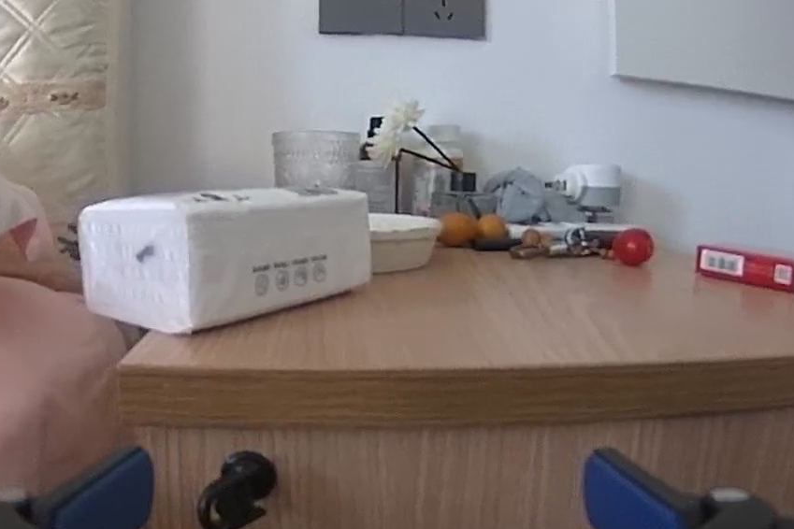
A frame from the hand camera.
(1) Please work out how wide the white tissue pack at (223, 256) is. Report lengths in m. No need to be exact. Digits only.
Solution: 0.06
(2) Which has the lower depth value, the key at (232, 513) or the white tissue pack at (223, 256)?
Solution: key
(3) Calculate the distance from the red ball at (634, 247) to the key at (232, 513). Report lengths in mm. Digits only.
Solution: 367
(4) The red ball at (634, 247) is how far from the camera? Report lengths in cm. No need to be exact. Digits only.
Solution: 50
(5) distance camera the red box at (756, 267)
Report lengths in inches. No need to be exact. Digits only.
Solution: 17
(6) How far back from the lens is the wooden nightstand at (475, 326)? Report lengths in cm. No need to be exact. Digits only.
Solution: 32
